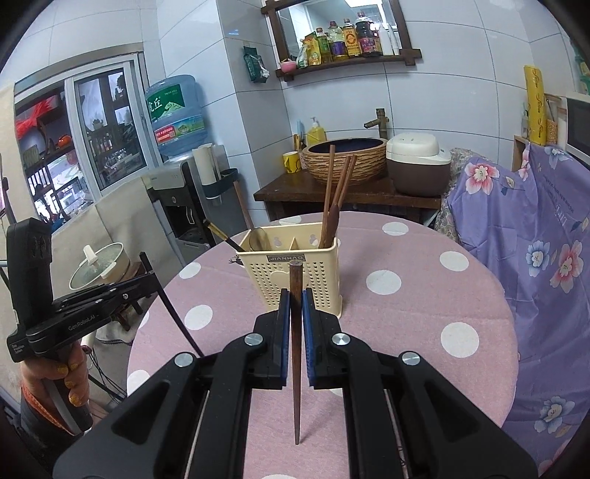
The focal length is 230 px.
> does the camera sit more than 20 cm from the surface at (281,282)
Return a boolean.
true
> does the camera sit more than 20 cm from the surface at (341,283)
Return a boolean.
true
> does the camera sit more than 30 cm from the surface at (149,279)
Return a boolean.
false
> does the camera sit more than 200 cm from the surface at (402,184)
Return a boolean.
false
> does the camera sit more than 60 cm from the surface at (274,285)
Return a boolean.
false
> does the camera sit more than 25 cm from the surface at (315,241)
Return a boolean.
true
